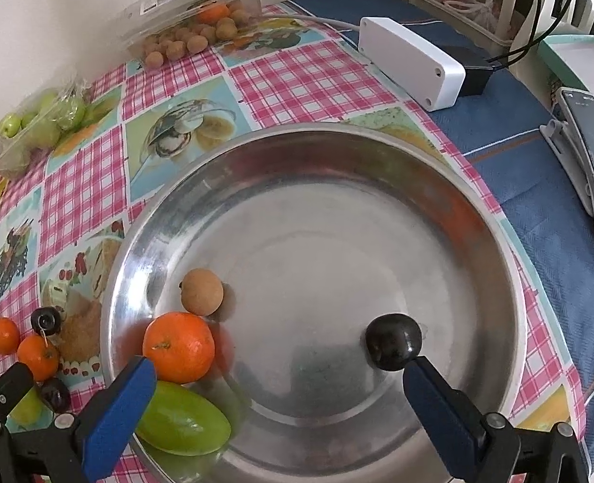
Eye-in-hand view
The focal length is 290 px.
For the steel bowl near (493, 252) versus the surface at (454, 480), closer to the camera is the surface at (454, 480).
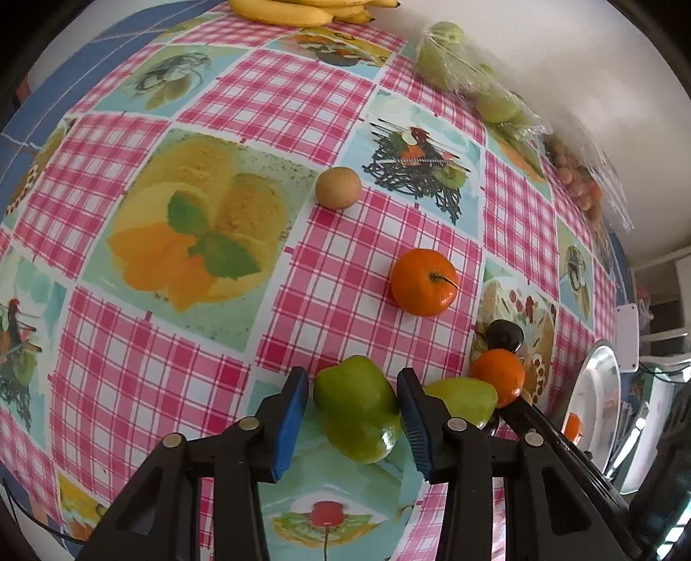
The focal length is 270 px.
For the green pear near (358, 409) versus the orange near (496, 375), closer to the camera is the green pear.
